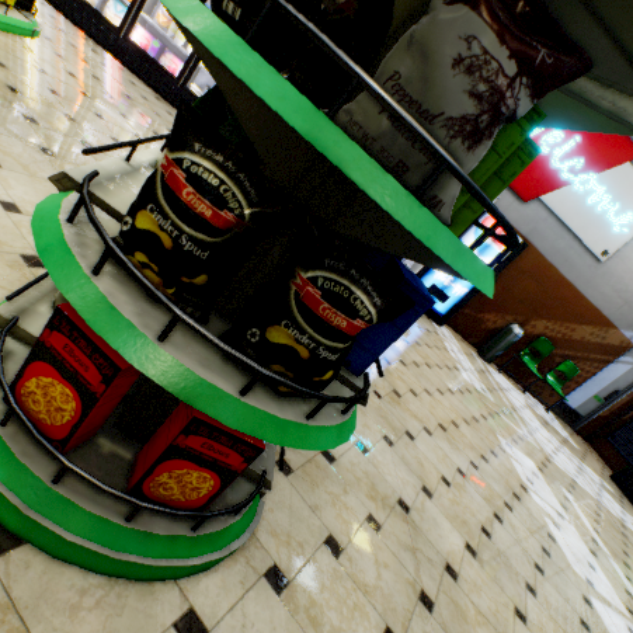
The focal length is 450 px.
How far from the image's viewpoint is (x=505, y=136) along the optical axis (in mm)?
1409

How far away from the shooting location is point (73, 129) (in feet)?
12.2

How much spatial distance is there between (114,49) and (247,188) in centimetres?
750

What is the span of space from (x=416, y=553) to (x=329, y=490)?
0.65m

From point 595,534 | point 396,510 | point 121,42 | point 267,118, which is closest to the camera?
point 267,118

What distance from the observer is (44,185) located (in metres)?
2.72

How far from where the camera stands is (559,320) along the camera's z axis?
9.88 meters

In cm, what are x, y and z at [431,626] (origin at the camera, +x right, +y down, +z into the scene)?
(55, 150, 210)

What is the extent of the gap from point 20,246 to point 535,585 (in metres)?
3.95

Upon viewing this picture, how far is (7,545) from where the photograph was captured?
1.14 m

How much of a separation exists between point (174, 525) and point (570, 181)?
9406mm

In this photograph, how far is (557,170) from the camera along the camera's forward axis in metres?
8.61

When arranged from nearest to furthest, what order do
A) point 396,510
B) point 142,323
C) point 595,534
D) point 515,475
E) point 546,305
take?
point 142,323 → point 396,510 → point 515,475 → point 595,534 → point 546,305

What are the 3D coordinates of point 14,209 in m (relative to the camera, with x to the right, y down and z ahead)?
(-1.60, -0.56, 2.33)

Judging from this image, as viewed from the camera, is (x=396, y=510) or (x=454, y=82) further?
(x=396, y=510)

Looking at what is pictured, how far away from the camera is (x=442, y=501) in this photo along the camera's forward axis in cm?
322

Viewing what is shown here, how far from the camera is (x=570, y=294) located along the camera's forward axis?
31.6ft

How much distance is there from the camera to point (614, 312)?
9823 millimetres

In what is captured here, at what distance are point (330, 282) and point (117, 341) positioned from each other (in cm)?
52

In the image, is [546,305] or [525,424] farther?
[546,305]

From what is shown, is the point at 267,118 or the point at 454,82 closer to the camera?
the point at 454,82

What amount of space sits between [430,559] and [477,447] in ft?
8.19

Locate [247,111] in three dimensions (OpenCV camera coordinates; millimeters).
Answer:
(-177, -509, 1160)
